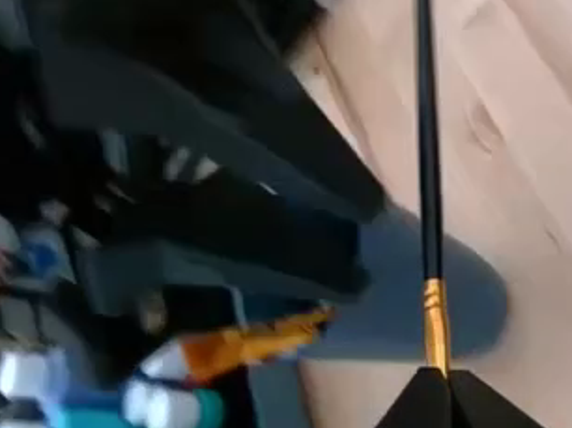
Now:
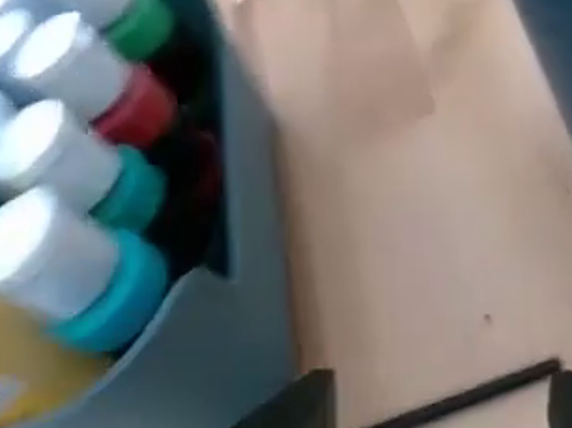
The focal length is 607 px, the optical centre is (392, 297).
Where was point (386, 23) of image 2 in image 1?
hidden
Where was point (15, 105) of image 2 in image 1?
[150, 381]
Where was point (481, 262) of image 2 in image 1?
[387, 389]
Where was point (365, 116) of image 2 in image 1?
hidden
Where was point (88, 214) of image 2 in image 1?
out of view
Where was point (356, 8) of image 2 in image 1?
hidden
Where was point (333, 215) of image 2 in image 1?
[320, 367]
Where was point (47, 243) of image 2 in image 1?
out of view
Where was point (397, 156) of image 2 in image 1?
hidden
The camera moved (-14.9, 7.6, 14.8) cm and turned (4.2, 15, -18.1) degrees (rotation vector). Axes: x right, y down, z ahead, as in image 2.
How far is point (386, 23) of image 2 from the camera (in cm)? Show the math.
Match in image 1: hidden, so can't triangulate
Depth: about 28.4 cm
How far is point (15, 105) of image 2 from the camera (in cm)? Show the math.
Match in image 1: (150, 381)
Lens distortion: small
Corrected for the turn = (150, 381) rotated by (-4.2, -15, 18.1) degrees = (-88, 322)
Disparity in y = 322 - 105 = 217 px
Pixels from centre = 322 - 297 = 25 px
Depth = (focal length * move down - pixels from centre * move ahead) / disparity = (607 * 7.6 - 25 * 14.8) / 217 = (4613.2 - 370) / 217 = 4243.2 / 217 = 19.6 cm
